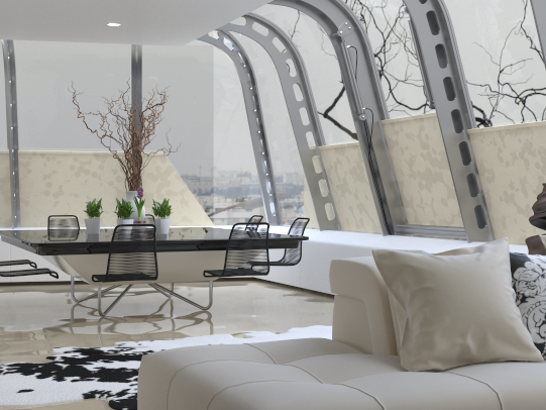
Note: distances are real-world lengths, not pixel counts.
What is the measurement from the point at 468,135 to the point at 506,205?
0.72 metres

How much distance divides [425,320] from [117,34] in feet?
23.7

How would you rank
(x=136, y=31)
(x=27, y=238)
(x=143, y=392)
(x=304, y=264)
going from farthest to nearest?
(x=304, y=264), (x=136, y=31), (x=27, y=238), (x=143, y=392)

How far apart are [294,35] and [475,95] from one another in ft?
10.5

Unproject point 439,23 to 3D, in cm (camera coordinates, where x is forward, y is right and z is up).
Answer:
(777, 146, 159)

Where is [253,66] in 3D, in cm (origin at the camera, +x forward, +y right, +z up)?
(1182, -25, 183)

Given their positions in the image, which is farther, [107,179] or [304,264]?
[107,179]

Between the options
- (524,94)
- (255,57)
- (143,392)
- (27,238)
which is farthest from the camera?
(255,57)

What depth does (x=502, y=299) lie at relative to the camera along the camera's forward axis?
351 centimetres

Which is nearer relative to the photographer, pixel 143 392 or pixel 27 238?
pixel 143 392

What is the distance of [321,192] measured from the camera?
433 inches

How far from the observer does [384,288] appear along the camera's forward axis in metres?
3.84

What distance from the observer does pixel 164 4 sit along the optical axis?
8327 mm

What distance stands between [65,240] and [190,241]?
105cm

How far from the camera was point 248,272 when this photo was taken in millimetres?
8147

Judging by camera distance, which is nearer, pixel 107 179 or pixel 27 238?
pixel 27 238

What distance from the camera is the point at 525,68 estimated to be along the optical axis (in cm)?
700

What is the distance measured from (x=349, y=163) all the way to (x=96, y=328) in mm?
3595

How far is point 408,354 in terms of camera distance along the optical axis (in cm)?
346

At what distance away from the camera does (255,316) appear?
8.54 m

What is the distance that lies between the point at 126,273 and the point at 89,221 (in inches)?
76.6

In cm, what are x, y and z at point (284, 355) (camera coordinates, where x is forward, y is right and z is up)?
(379, 5, -64)

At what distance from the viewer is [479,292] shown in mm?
3496
